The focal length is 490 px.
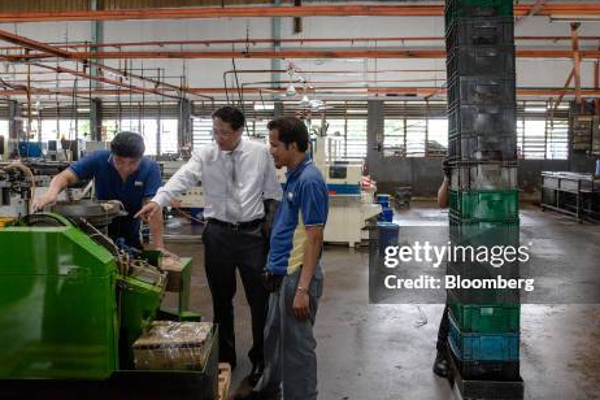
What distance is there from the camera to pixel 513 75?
244 centimetres

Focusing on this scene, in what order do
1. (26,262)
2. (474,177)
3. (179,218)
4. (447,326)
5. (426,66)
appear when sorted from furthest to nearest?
(426,66) → (179,218) → (447,326) → (474,177) → (26,262)

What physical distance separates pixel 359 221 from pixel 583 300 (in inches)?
112

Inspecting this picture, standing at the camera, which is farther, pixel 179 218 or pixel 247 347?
pixel 179 218

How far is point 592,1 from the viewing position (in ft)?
36.6

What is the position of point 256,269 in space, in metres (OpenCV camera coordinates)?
(-0.24, 0.38, 2.72)

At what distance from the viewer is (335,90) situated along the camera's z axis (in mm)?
11679

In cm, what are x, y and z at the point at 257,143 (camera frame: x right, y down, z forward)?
(-25, -33, 283)

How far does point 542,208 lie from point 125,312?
1158cm

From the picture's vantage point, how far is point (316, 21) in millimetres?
11720

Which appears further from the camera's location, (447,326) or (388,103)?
(388,103)

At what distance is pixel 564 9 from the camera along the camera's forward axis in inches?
188

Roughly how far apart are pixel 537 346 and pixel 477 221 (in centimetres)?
164

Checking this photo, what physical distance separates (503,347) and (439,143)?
10697 millimetres

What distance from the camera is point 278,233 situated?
233cm

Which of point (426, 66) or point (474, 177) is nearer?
point (474, 177)

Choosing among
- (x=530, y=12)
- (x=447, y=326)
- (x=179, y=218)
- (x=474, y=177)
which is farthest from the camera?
(x=179, y=218)

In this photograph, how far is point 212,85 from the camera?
40.4ft

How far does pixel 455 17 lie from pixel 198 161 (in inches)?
62.6

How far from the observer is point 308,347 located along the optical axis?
7.62ft

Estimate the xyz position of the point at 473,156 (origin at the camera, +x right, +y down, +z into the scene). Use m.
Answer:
(0.87, -0.22, 2.47)

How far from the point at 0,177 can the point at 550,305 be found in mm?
5051

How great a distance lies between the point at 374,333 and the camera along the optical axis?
3.74 m
